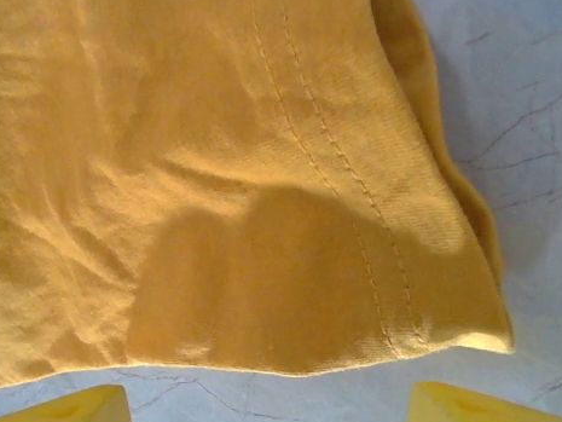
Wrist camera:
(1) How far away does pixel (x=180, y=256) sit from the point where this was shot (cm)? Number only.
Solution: 12.3
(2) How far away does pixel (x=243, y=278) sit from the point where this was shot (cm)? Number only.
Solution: 11.3
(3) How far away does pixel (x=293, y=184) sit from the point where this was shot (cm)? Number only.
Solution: 10.1
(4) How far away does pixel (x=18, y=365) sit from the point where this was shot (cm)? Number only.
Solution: 17.0
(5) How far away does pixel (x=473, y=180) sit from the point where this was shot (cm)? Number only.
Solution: 9.1
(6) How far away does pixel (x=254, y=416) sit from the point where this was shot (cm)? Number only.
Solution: 13.7
